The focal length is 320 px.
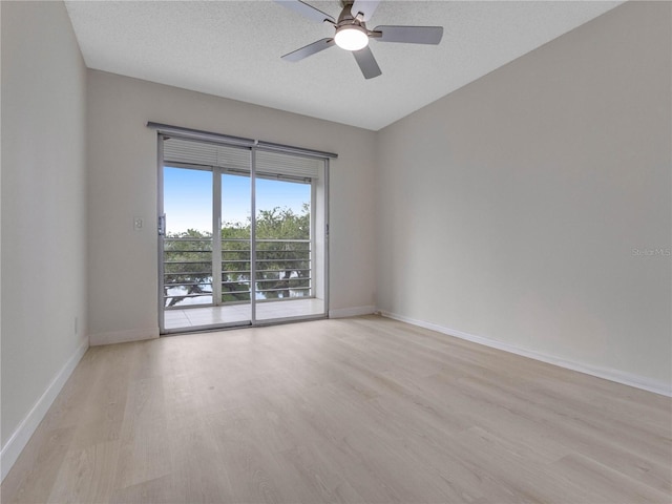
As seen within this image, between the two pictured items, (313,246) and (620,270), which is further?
(313,246)

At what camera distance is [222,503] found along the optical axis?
116 centimetres

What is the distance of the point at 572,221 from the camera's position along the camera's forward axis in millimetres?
2502

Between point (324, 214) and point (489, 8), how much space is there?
107 inches

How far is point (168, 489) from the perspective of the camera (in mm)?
1229

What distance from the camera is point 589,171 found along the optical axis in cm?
240

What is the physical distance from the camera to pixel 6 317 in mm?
1352

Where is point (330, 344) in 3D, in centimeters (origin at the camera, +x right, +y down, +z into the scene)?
(-6, 90, 315)

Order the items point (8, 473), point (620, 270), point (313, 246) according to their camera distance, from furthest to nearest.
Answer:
point (313, 246) → point (620, 270) → point (8, 473)

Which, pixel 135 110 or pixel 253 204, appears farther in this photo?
pixel 253 204

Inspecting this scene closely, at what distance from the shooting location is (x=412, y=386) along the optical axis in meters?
2.17

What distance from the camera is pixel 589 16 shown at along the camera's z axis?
2.34 metres

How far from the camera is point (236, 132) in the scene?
372 cm

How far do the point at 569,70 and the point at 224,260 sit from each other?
4.59 m

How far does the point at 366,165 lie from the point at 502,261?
238 centimetres

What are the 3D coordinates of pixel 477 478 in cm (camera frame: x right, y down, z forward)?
(57, 91, 130)

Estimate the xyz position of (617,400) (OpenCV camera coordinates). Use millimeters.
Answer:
(1729, 911, 1986)

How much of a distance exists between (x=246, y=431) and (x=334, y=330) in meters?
2.14

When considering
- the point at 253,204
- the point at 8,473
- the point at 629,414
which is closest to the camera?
the point at 8,473

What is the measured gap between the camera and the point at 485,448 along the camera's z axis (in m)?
1.50

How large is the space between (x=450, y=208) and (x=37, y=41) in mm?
3438

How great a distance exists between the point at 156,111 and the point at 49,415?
2.83 meters

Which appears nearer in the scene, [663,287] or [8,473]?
[8,473]
